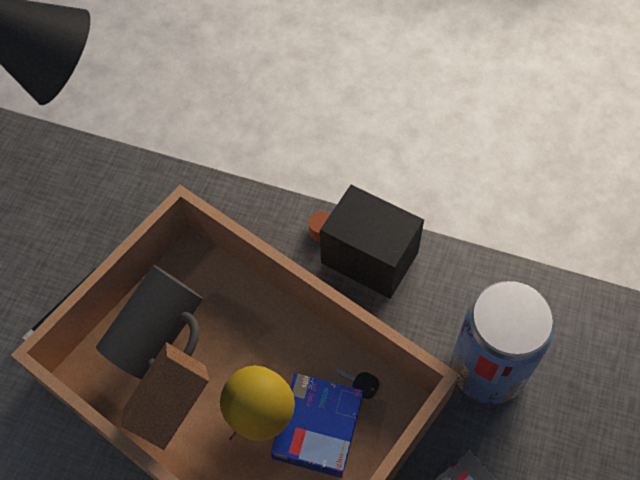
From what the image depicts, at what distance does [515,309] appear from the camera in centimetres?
76.8

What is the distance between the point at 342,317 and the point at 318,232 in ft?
0.41

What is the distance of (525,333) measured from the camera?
0.76 m

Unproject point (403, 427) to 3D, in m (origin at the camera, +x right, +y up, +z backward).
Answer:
(0.089, -0.200, -0.857)

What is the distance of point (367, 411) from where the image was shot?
34.09 inches

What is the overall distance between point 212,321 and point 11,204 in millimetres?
309

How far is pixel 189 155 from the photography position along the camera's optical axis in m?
1.86

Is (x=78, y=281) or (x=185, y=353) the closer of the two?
(x=185, y=353)

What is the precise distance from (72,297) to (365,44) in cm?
133.9

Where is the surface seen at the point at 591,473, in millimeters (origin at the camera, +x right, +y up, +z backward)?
(282, -242, -833)

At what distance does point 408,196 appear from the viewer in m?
1.80

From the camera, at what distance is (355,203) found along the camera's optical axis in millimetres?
901

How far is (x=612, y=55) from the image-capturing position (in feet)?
6.51

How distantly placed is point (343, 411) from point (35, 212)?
1.519ft

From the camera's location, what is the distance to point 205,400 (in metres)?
0.88

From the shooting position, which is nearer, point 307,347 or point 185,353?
point 185,353
